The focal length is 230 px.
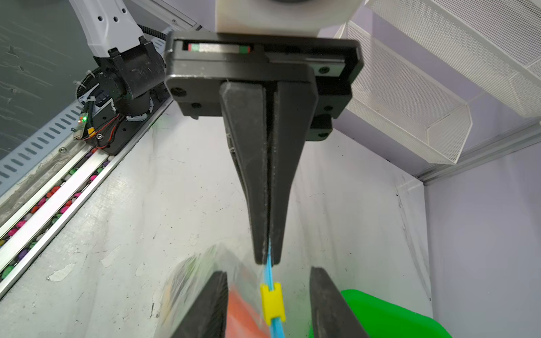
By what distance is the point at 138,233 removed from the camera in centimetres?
37.0

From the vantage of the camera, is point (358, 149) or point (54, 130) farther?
point (358, 149)

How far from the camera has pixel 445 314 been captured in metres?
0.531

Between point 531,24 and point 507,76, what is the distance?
0.456 feet

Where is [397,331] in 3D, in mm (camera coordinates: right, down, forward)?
(223, 266, 425)

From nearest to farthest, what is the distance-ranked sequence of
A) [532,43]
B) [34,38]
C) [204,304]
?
[204,304], [532,43], [34,38]

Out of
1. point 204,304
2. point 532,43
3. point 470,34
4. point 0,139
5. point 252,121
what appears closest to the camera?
point 204,304

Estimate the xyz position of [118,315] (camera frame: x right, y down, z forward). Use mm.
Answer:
(-212, 189, 326)

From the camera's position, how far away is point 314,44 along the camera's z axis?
111 mm

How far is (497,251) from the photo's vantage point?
497 millimetres

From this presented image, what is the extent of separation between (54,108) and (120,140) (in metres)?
0.122

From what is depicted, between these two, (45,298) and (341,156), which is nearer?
(45,298)

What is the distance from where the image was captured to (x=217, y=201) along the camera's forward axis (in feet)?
1.440

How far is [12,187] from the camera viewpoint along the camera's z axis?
330 mm

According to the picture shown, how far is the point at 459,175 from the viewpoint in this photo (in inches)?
25.54

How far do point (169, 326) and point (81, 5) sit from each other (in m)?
0.425

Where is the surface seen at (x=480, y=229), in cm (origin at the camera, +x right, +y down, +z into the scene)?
(48.3, 12.7, 54.2)

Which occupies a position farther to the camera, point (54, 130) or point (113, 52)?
point (54, 130)

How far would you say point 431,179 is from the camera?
0.709 m

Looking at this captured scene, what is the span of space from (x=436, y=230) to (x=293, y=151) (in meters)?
0.705

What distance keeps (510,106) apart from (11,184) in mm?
785

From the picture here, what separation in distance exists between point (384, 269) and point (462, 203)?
289 mm

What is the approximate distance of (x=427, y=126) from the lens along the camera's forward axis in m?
0.561
